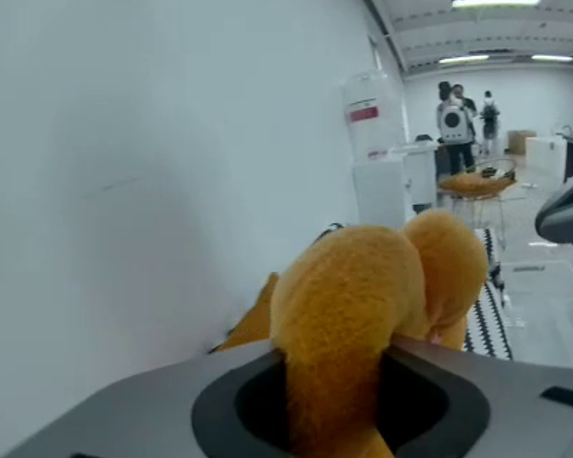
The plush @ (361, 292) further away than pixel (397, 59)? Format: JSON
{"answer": false}

